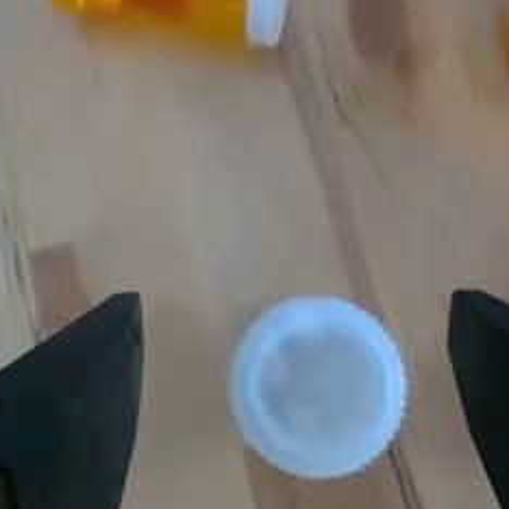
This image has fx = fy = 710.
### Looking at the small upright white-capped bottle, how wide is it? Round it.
3 cm.

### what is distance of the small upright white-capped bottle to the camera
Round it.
12 cm.

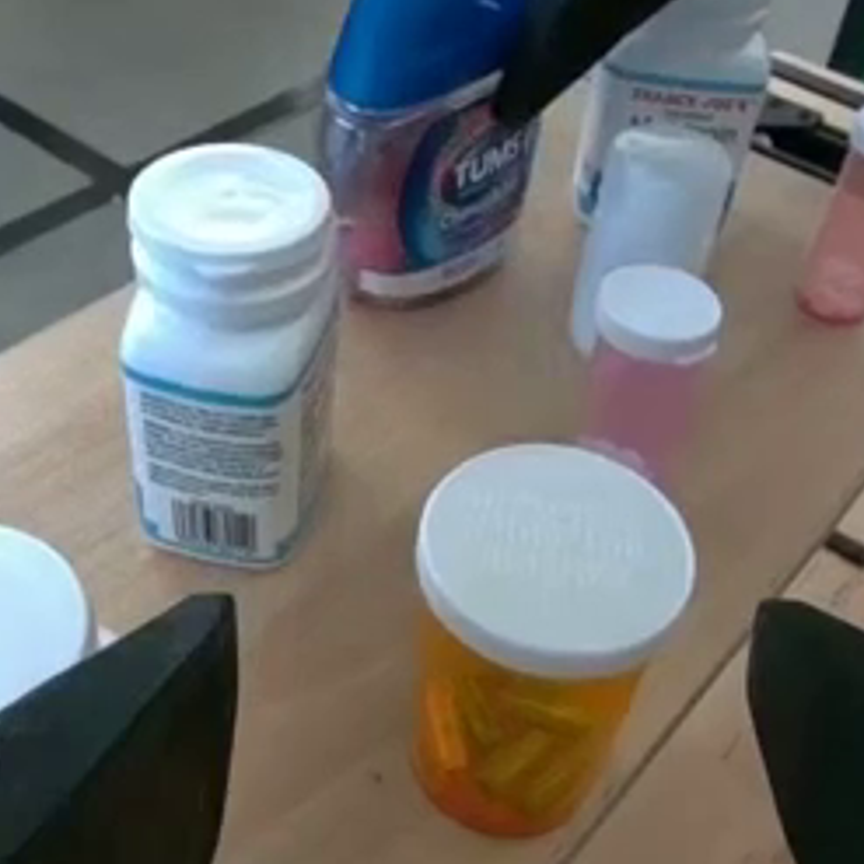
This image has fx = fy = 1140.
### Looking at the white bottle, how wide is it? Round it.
4 cm.

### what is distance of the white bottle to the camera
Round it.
22 cm.

